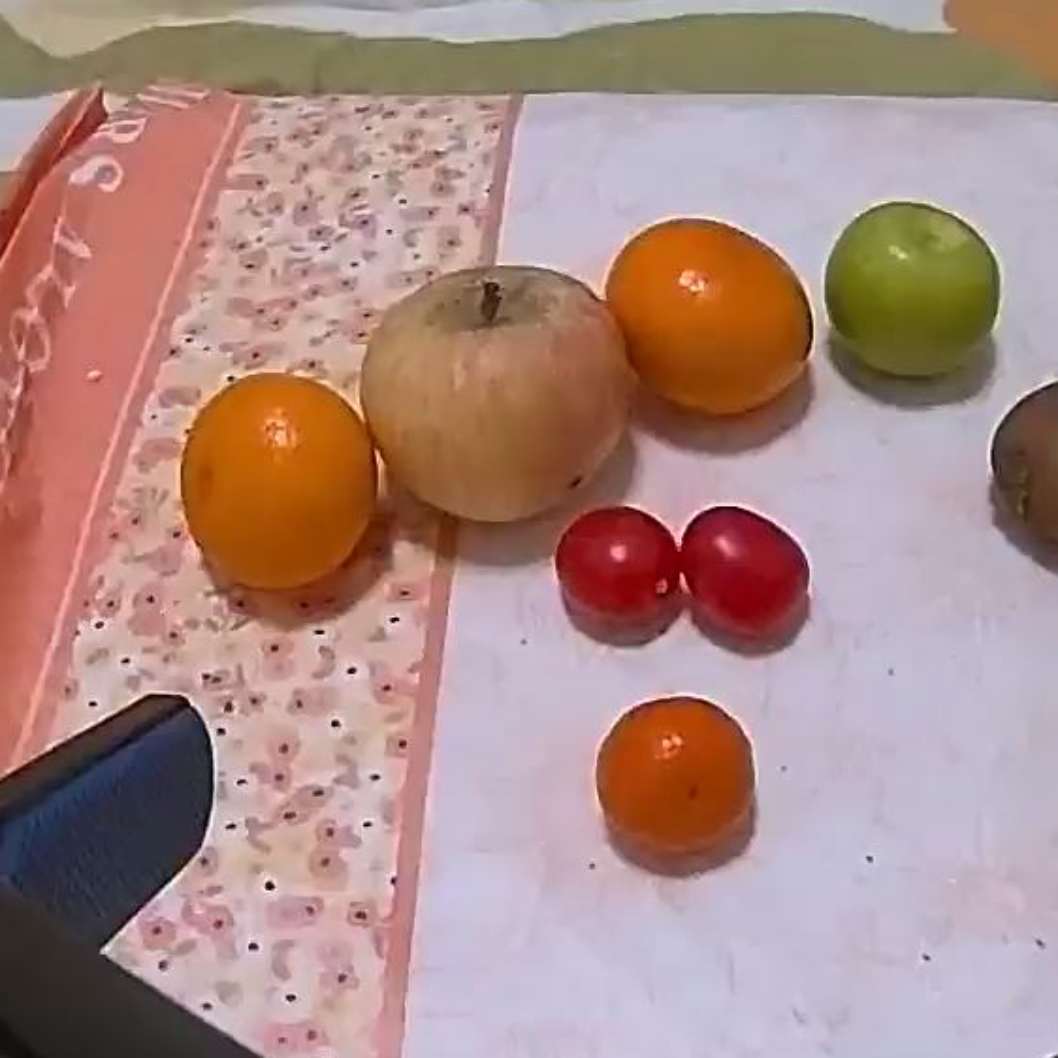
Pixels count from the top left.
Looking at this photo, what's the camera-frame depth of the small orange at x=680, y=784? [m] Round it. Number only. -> 0.31
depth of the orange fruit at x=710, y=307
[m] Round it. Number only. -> 0.39
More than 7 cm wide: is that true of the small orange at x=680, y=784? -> no
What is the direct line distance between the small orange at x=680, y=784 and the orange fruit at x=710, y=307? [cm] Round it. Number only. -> 14
